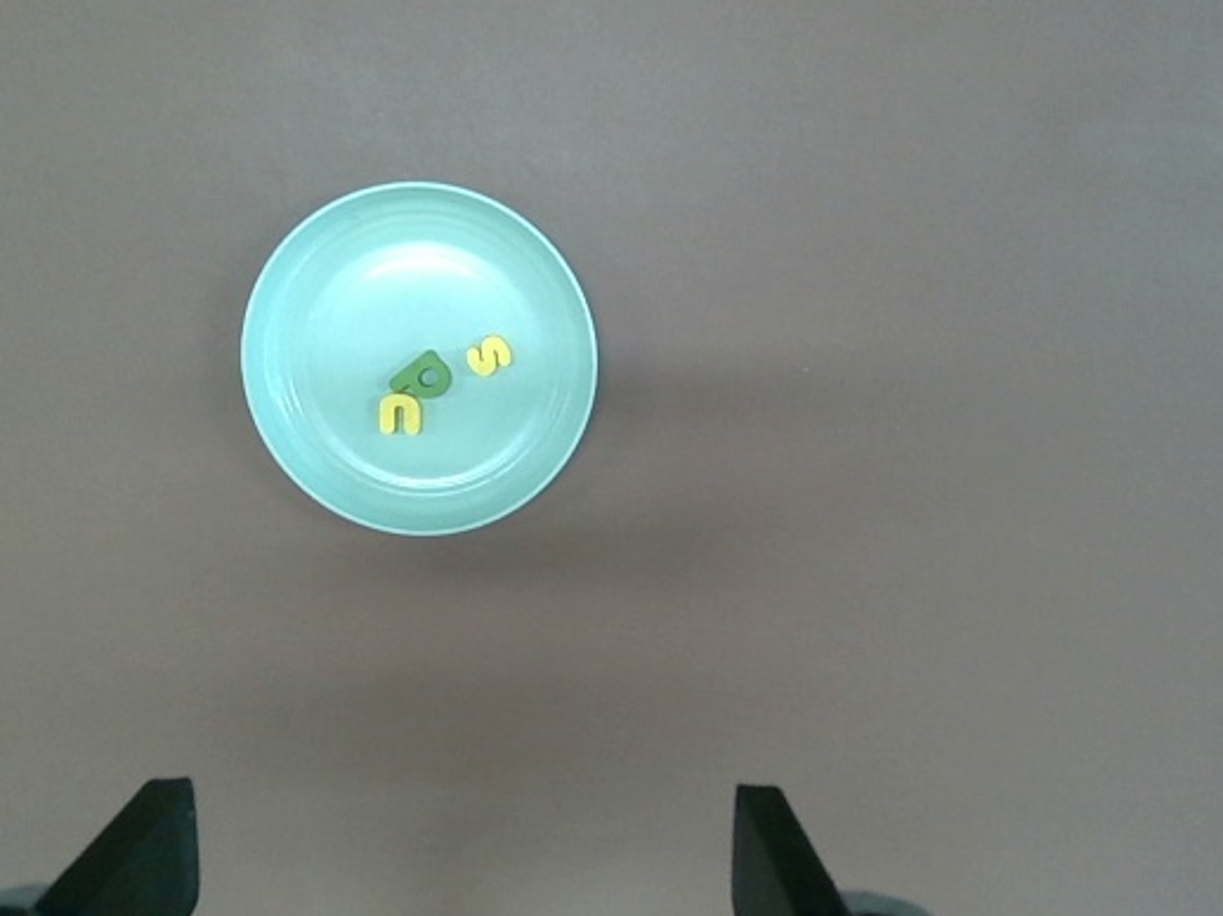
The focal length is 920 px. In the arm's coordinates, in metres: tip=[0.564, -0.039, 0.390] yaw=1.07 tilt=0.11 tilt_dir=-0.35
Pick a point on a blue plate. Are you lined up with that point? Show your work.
Blue plate: at (421, 341)
Going straight down, the gripper lands at: (497, 429)
Offset right in the picture ≈ -0.044 m
Offset up in the picture ≈ 0.053 m
Picture right, in the arm's axes = (cos(yaw), sin(yaw)) = (cos(1.07), sin(1.07)) = (0.480, 0.877)
Picture up, in the arm's axes = (-sin(yaw), cos(yaw)) = (-0.877, 0.480)
Move = offset right × picture right + offset up × picture up = -0.044 × (0.480, 0.877) + 0.053 × (-0.877, 0.480) = (-0.068, -0.013) m
New position = tip + move = (0.564, -0.039) + (-0.068, -0.013) = (0.496, -0.052) m
Length of the move = √((-0.068)² + (-0.013)²) = 0.069 m
Lined up (within 0.02 m)? 0.069 ≥ 0.02, so no
